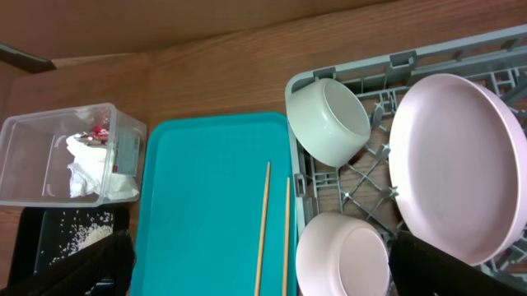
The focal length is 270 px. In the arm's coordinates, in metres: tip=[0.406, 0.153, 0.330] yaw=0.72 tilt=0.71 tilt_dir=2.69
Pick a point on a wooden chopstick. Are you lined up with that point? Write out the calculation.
Wooden chopstick: pixel (266, 190)
Spot straight below the gripper: (324, 218)
Offset right in the picture: about -0.103 m
Offset up in the picture: about 0.039 m
Picture right, in the arm's axes = (cos(yaw), sin(yaw)) = (cos(0.72), sin(0.72)) = (0.752, 0.659)
Picture up, in the arm's axes = (-sin(yaw), cos(yaw)) = (-0.659, 0.752)
Move = offset right * picture right + offset up * picture up = -0.103 * (0.752, 0.659) + 0.039 * (-0.659, 0.752) = (-0.103, -0.039) m
Goal = tip + move = (0.406, 0.153) + (-0.103, -0.039) = (0.303, 0.114) m
Length of the move = sqrt((-0.103)^2 + (-0.039)^2) = 0.110 m
Lined up (within 0.02 m)? 0.110 >= 0.02, so no
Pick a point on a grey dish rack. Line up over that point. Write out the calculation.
Grey dish rack: pixel (486, 57)
Spot straight below the gripper: (324, 218)
Offset right in the picture: about 0.201 m
Offset up in the picture: about 0.197 m
Picture right, in the arm's axes = (cos(yaw), sin(yaw)) = (cos(0.72), sin(0.72)) = (0.752, 0.659)
Picture up, in the arm's axes = (-sin(yaw), cos(yaw)) = (-0.659, 0.752)
Move = offset right * picture right + offset up * picture up = 0.201 * (0.752, 0.659) + 0.197 * (-0.659, 0.752) = (0.021, 0.281) m
Goal = tip + move = (0.406, 0.153) + (0.021, 0.281) = (0.427, 0.434) m
Length of the move = sqrt(0.021^2 + 0.281^2) = 0.282 m
Lined up already (within 0.02 m)? 0.282 >= 0.02, so no
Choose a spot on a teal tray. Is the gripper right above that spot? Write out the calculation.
Teal tray: pixel (209, 152)
Spot straight below the gripper: (324, 218)
Offset right in the picture: about -0.216 m
Offset up in the picture: about 0.110 m
Picture right, in the arm's axes = (cos(yaw), sin(yaw)) = (cos(0.72), sin(0.72)) = (0.752, 0.659)
Picture up, in the arm's axes = (-sin(yaw), cos(yaw)) = (-0.659, 0.752)
Move = offset right * picture right + offset up * picture up = -0.216 * (0.752, 0.659) + 0.110 * (-0.659, 0.752) = (-0.235, -0.060) m
Goal = tip + move = (0.406, 0.153) + (-0.235, -0.060) = (0.171, 0.093) m
Length of the move = sqrt((-0.235)^2 + (-0.060)^2) = 0.243 m
Lined up (within 0.02 m)? 0.243 >= 0.02, so no
